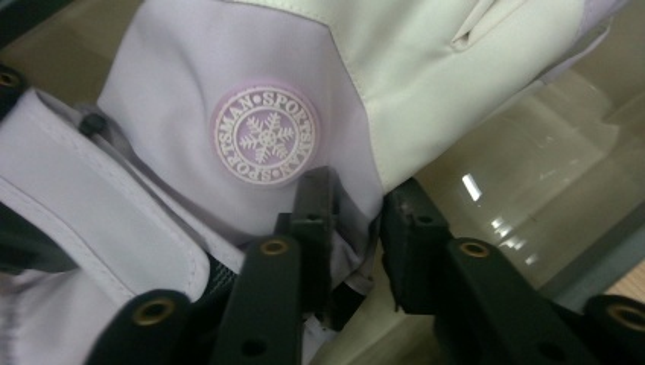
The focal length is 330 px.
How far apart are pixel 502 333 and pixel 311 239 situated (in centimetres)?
4.0

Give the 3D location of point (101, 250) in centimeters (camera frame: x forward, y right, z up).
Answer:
(7.9, -5.3, -1.6)

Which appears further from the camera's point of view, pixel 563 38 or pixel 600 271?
pixel 600 271

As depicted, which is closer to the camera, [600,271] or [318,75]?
[318,75]

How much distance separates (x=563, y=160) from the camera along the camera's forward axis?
0.155 m

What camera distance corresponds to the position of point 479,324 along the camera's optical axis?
0.177 feet

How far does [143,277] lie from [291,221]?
39 millimetres

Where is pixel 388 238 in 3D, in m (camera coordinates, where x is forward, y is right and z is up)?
(0.088, 0.018, -0.015)

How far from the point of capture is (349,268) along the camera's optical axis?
94mm

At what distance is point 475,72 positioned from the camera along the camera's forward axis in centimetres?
8.7

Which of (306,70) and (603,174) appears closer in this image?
(306,70)

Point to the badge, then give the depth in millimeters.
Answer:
(263, 137), 87 millimeters

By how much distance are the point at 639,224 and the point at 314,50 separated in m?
0.157

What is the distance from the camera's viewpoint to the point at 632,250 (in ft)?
0.459

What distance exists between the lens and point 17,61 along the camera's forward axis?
0.139 metres

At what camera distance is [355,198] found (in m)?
0.093

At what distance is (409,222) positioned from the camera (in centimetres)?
7.7

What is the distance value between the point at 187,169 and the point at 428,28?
74 millimetres
